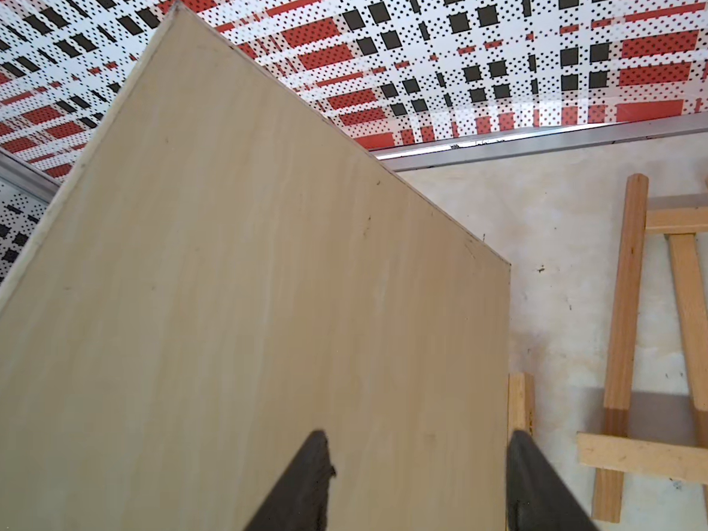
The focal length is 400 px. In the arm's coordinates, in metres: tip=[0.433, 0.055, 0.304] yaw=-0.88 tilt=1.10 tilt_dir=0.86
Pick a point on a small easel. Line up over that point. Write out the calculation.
Small easel: pixel (704, 323)
Where the gripper would land: (524, 509)
Error right in the image ≈ 0.163 m
Error up in the image ≈ 0.119 m
Image right, in the arm's axes = (cos(yaw), sin(yaw)) = (cos(-0.88), sin(-0.88)) = (0.637, -0.771)
Image up, in the arm's axes = (-sin(yaw), cos(yaw)) = (0.771, 0.637)
Move = error right × image right + error up × image up = 0.163 × (0.637, -0.771) + 0.119 × (0.771, 0.637) = (0.196, -0.050) m
Goal = tip + move = (0.433, 0.055) + (0.196, -0.050) = (0.629, 0.005) m
Distance to move = √(0.196² + (-0.050)²) = 0.202 m
Already lined up (within 0.02 m)? 0.202 ≥ 0.02, so no
